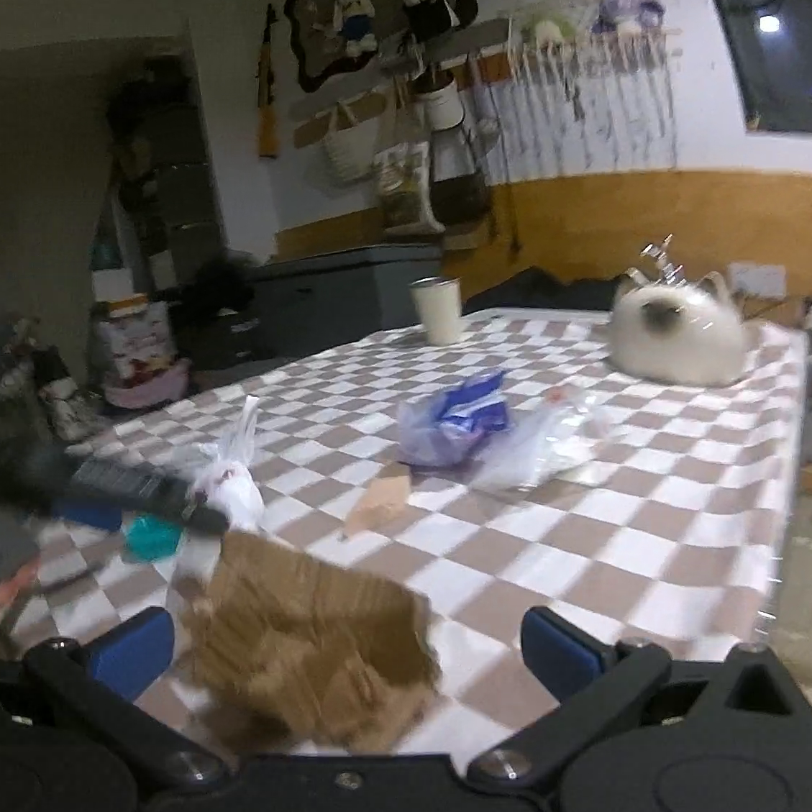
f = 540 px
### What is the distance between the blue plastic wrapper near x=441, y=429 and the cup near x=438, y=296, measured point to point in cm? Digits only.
49.1

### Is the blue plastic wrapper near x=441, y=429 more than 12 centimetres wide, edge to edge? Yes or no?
No.

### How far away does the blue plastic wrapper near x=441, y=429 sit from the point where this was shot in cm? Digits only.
37.1

